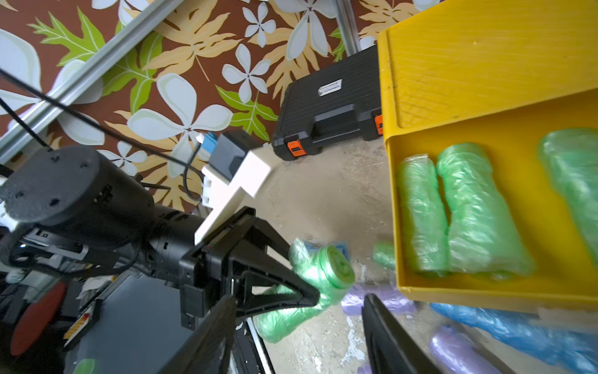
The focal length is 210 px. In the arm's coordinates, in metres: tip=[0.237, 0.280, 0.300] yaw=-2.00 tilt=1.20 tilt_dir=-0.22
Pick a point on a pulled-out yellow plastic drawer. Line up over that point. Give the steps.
Pulled-out yellow plastic drawer: pixel (474, 60)
Spot straight below the gripper: (346, 328)
Offset right in the picture ≈ 0.160 m
Offset up in the picture ≈ 0.200 m
Picture right, in the arm's axes = (cos(yaw), sin(yaw)) = (cos(-2.00), sin(-2.00)) = (-0.416, -0.909)
Picture up, in the arm's axes = (-sin(yaw), cos(yaw)) = (0.909, -0.416)
Move = offset right × picture right + offset up × picture up = 0.160 × (-0.416, -0.909) + 0.200 × (0.909, -0.416) = (0.115, -0.229) m
New position = tip + move = (0.237, 0.280) + (0.115, -0.229) = (0.352, 0.051) m
Distance to move = √(0.115² + (-0.229)²) = 0.256 m
Lined up to begin with (within 0.02 m)? 0.256 ≥ 0.02, so no
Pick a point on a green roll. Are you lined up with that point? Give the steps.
Green roll: pixel (486, 248)
Spot straight below the gripper: (346, 328)
Offset right in the picture ≈ 0.104 m
Offset up in the picture ≈ 0.045 m
Picture right, in the arm's axes = (cos(yaw), sin(yaw)) = (cos(-2.00), sin(-2.00)) = (-0.416, -0.909)
Picture up, in the arm's axes = (-sin(yaw), cos(yaw)) = (0.909, -0.416)
Move = offset right × picture right + offset up × picture up = 0.104 × (-0.416, -0.909) + 0.045 × (0.909, -0.416) = (-0.002, -0.113) m
New position = tip + move = (0.237, 0.280) + (-0.002, -0.113) = (0.235, 0.167) m
Distance to move = √((-0.002)² + (-0.113)²) = 0.113 m
Lined up (within 0.02 m)? 0.113 ≥ 0.02, so no
